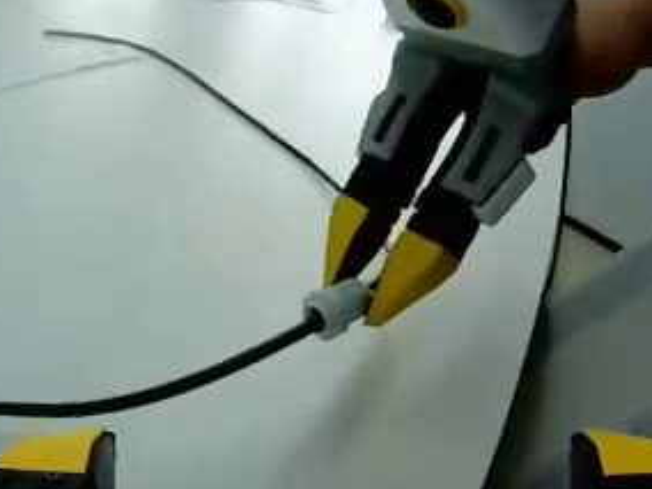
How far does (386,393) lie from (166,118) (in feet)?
1.198

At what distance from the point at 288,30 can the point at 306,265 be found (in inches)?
28.86

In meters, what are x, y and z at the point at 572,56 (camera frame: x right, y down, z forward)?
(0.117, -0.089, 0.198)

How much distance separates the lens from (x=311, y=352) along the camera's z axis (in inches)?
11.64

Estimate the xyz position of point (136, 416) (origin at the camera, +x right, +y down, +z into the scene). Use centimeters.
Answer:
(-9.7, 8.9, 22.5)

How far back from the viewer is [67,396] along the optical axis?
21.9 centimetres

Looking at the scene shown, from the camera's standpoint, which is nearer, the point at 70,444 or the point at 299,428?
the point at 70,444

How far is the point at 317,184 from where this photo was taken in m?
0.462

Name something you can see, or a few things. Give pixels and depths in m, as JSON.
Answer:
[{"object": "gland", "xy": [334, 308], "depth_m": 0.210}]

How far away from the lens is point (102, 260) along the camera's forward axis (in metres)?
0.302

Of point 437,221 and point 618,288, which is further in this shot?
point 618,288

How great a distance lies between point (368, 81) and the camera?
0.785 m

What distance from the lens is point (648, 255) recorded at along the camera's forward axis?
325 mm

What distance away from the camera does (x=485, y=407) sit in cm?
29.4

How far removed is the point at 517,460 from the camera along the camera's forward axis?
281mm

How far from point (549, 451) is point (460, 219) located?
19.0 centimetres

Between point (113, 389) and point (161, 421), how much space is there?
32 mm

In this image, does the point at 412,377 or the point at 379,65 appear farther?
the point at 379,65
